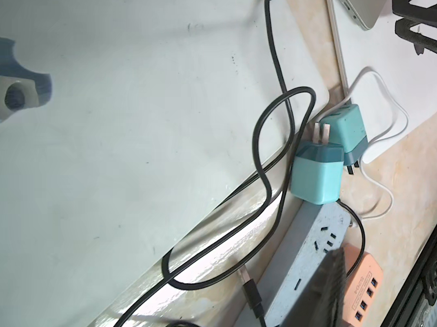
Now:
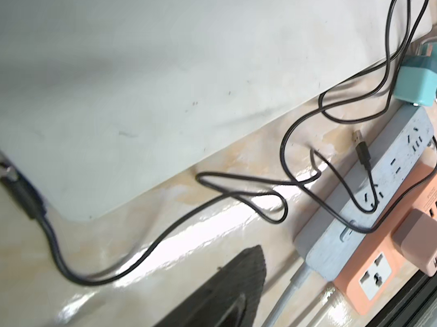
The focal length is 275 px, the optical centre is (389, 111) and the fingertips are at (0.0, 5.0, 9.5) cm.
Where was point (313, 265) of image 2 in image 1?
out of view
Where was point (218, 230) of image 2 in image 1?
out of view
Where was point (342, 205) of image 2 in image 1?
out of view
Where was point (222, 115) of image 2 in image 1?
out of view
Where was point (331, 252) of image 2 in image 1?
out of view
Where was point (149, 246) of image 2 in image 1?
out of view
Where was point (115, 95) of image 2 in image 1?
out of view
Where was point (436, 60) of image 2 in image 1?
[335, 144]
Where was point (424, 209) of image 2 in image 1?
[350, 315]
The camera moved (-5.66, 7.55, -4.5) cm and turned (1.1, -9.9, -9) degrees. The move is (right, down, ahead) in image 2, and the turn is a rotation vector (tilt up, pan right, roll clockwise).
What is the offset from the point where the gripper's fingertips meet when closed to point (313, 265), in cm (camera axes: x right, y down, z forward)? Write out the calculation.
Match in image 1: out of view, so can't triangulate
Depth ≈ 21.9 cm
Right of the camera ≈ -6.1 cm
Down from the camera ≈ 11.6 cm
From the fingertips = (right, down, depth) − fingertips = (-6.1, 11.6, 21.9) − (0.0, 5.0, 9.5) = (-6.1, 6.6, 12.4) cm
Between the fingers? no
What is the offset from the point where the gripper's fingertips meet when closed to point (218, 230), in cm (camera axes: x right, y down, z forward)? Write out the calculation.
Match in image 1: out of view, so can't triangulate
Depth ≈ 19.1 cm
Right of the camera ≈ -12.0 cm
Down from the camera ≈ 7.8 cm
From the fingertips = (right, down, depth) − fingertips = (-12.0, 7.8, 19.1) − (0.0, 5.0, 9.5) = (-12.0, 2.8, 9.6) cm
Between the fingers? no
